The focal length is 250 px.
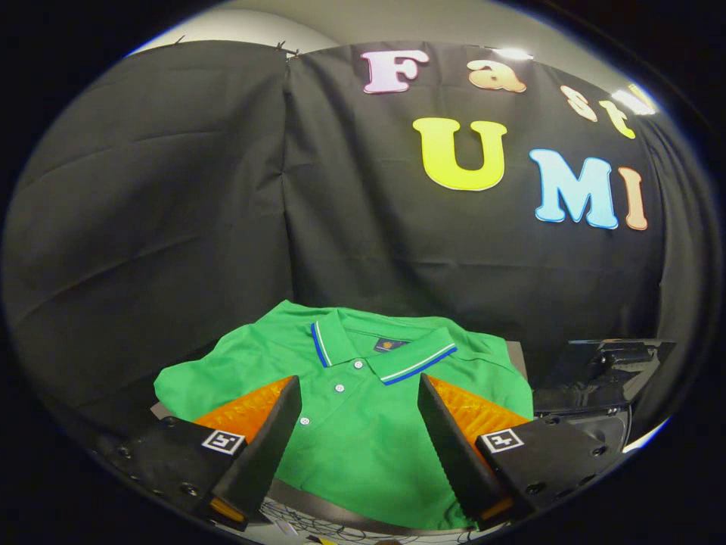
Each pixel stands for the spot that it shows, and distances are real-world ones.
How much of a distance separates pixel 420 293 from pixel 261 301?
599 millimetres

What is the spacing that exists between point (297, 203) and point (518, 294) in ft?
2.89

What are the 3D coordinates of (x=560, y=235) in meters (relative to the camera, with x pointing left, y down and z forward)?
(-0.679, -0.155, 0.644)

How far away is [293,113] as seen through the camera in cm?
72.2

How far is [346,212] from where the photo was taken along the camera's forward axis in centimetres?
86.1

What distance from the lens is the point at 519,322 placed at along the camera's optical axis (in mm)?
784

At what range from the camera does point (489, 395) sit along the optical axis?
0.637ft

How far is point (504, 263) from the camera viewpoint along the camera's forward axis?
758 mm

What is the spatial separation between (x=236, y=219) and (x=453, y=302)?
2.702 feet

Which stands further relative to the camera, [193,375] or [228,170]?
[228,170]

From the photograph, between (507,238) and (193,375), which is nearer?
(193,375)

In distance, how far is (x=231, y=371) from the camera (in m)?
0.22

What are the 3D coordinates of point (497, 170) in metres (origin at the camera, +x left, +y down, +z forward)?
(-0.459, -0.405, 0.690)

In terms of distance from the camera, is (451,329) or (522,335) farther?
(522,335)

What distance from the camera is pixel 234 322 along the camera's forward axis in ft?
2.57

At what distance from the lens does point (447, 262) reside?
2.728ft

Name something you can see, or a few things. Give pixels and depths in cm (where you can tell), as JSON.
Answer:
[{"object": "black cloth wall", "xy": [177, 227], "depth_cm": 54.8}, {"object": "washing machine", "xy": [592, 378]}, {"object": "green polo shirt", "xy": [358, 412], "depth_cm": 19.6}]

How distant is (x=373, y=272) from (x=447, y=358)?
67.5 cm
